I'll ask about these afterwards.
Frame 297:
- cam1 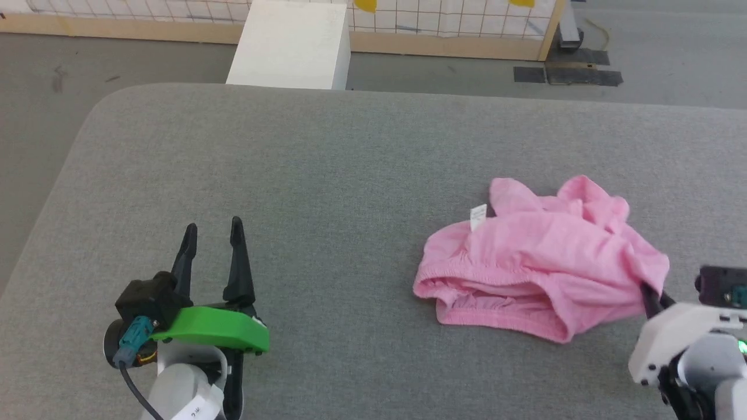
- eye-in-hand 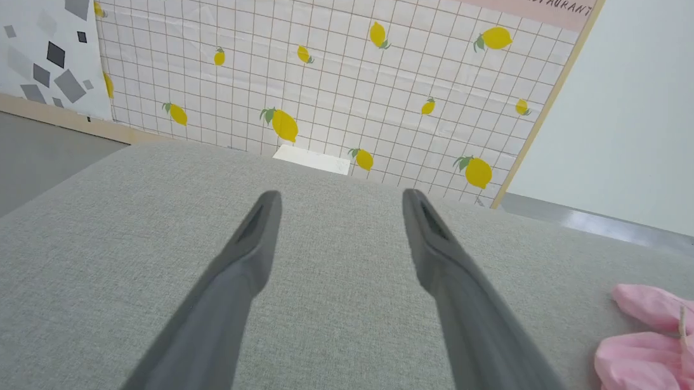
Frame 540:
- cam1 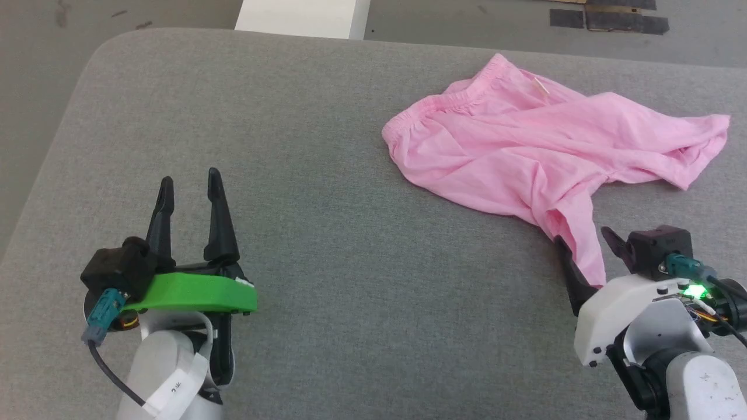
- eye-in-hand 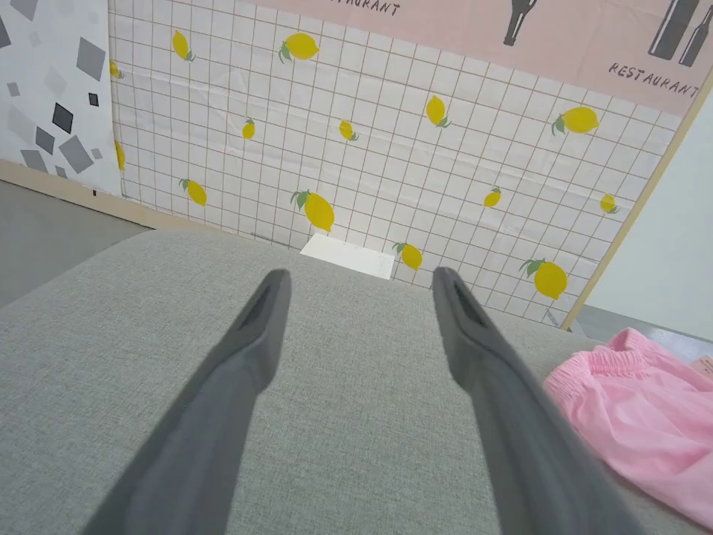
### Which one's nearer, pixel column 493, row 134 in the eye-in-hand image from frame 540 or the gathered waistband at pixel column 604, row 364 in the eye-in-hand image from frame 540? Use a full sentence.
Between pixel column 493, row 134 in the eye-in-hand image from frame 540 and the gathered waistband at pixel column 604, row 364 in the eye-in-hand image from frame 540, the one more in the foreground is the gathered waistband at pixel column 604, row 364 in the eye-in-hand image from frame 540.

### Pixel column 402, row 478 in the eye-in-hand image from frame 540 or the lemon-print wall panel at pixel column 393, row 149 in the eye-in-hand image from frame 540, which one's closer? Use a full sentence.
In the comparison between the lemon-print wall panel at pixel column 393, row 149 in the eye-in-hand image from frame 540 and pixel column 402, row 478 in the eye-in-hand image from frame 540, the closer to the camera is pixel column 402, row 478 in the eye-in-hand image from frame 540.

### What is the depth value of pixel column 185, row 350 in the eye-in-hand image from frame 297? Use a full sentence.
From the lens, pixel column 185, row 350 in the eye-in-hand image from frame 297 is about 2.3 in away.

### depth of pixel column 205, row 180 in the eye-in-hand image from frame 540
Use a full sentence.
Pixel column 205, row 180 in the eye-in-hand image from frame 540 is at a depth of 36.9 in.

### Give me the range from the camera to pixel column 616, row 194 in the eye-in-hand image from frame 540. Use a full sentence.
The distance between the camera and pixel column 616, row 194 in the eye-in-hand image from frame 540 comes out to 30.6 in.

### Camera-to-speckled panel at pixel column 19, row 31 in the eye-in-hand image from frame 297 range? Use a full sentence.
Along the camera's viewing axis, the speckled panel at pixel column 19, row 31 in the eye-in-hand image from frame 297 is 32.0 in out.

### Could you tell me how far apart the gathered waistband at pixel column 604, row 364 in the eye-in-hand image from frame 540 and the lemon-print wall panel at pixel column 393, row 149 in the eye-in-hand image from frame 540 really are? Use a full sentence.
The direct distance between the gathered waistband at pixel column 604, row 364 in the eye-in-hand image from frame 540 and the lemon-print wall panel at pixel column 393, row 149 in the eye-in-hand image from frame 540 works out to 24.8 in.

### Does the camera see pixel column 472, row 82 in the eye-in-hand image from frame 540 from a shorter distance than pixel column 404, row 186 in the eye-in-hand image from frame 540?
Yes.

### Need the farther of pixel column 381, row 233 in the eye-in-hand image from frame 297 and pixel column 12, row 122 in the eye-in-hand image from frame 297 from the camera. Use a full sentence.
Given pixel column 381, row 233 in the eye-in-hand image from frame 297 and pixel column 12, row 122 in the eye-in-hand image from frame 297, the farther one from the lens is pixel column 12, row 122 in the eye-in-hand image from frame 297.

